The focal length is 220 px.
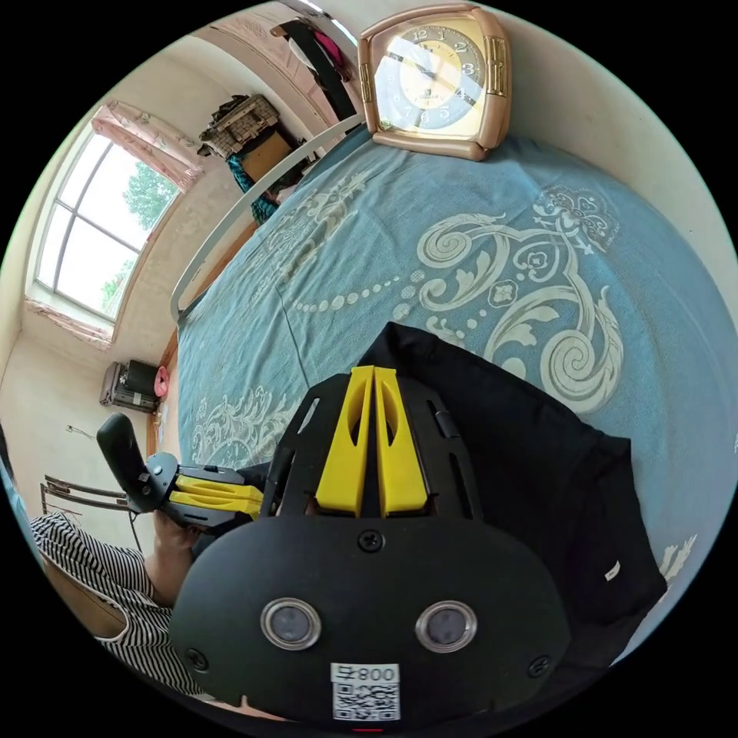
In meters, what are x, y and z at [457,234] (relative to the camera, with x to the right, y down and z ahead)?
(0.136, -0.223, 0.286)

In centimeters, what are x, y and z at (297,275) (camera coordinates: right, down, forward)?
(-17.0, -22.6, 44.4)

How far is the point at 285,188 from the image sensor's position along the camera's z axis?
1.761 m

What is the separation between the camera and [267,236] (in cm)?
61.4

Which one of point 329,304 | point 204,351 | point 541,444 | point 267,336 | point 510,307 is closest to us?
point 541,444

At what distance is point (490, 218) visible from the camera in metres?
0.265

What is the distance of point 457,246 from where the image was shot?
28.1 cm

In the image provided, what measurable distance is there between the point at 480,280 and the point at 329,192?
579 millimetres

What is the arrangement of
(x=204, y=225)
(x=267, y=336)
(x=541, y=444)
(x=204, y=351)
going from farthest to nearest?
(x=204, y=225)
(x=204, y=351)
(x=267, y=336)
(x=541, y=444)

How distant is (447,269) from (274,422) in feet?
1.236

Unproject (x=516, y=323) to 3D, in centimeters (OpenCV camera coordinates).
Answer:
(17.3, -6.2, 21.9)

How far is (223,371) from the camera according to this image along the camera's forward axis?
494mm

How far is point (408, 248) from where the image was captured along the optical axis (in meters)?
0.322

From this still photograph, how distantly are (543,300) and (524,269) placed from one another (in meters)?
0.054

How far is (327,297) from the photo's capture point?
14.83 inches

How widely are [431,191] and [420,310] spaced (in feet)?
0.967

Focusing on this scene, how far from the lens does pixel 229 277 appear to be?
2.214ft

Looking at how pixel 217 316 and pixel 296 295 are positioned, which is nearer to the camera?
pixel 296 295

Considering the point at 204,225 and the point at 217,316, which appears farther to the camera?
the point at 204,225

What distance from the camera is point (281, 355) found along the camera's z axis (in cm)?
39.4

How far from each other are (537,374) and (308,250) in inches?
20.26

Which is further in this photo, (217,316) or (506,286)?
(217,316)

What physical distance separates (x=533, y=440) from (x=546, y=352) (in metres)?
0.099
